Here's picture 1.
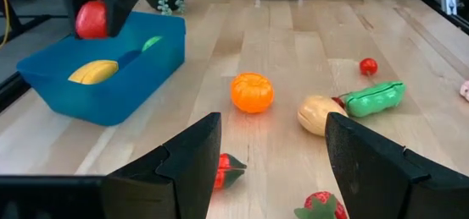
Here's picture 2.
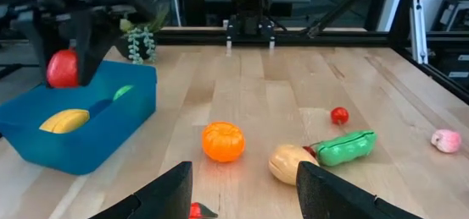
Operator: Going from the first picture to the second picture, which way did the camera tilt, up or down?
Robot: up
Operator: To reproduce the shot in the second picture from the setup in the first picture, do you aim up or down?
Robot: up
